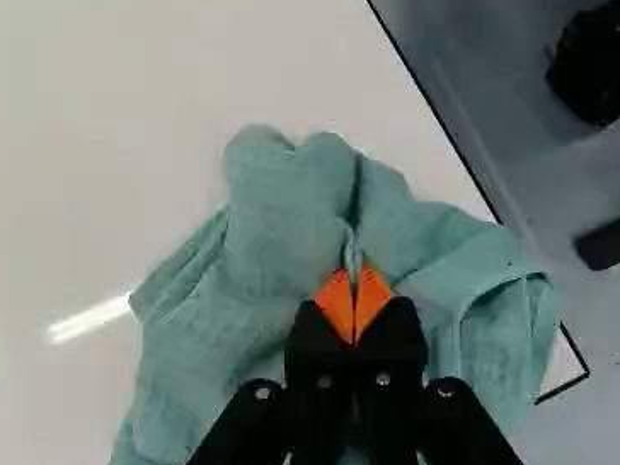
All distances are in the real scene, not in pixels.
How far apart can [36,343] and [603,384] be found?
1042 millimetres

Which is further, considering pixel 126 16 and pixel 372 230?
pixel 126 16

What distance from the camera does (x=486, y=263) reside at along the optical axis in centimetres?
17.4

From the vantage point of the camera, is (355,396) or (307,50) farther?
(307,50)

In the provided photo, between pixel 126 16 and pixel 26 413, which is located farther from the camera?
pixel 126 16

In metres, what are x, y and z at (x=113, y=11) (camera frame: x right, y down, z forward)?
(-0.124, -0.142, 0.266)

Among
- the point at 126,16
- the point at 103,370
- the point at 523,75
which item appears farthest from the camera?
the point at 523,75

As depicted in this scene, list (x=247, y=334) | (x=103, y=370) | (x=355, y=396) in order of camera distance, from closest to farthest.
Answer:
1. (x=355, y=396)
2. (x=247, y=334)
3. (x=103, y=370)

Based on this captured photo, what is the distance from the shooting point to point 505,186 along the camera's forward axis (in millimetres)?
946

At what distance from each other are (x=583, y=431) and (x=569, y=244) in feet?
1.355

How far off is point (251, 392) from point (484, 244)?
0.119 m

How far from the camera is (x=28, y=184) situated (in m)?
0.254

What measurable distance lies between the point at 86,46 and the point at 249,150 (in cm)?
14.2

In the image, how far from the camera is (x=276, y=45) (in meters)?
0.245

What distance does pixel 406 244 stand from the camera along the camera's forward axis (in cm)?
19.2

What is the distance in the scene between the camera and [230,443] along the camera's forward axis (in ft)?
0.369

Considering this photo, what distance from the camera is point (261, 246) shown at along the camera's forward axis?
0.626 ft

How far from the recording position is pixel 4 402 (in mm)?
231

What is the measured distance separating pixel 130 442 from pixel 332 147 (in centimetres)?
16.8

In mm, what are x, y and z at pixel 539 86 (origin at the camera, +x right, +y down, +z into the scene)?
(584, -374, 967)

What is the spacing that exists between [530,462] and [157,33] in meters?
1.035

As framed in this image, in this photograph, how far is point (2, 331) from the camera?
23.9 centimetres

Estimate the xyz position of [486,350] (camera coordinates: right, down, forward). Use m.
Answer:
(0.074, 0.049, 0.165)
